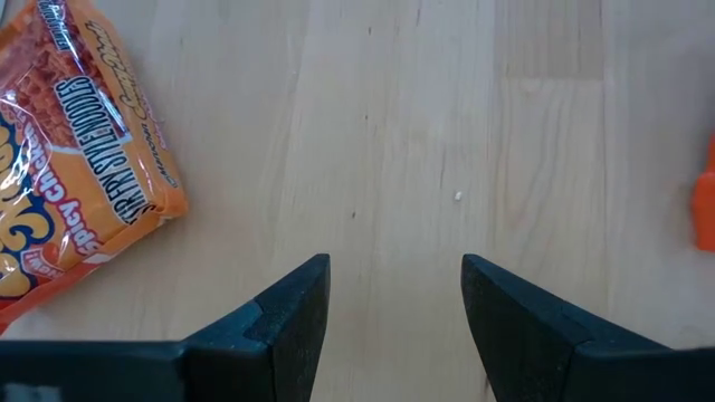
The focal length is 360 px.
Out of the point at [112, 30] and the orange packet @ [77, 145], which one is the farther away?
I'd go with the point at [112, 30].
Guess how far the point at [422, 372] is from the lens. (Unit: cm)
Approximately 15.0cm.
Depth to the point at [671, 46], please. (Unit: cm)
Somewhere near 15.9cm.
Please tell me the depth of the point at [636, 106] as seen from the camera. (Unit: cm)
I'd say 15.6cm.
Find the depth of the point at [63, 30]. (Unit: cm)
16.8cm or so.
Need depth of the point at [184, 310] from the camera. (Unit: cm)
The depth is 17.1cm.
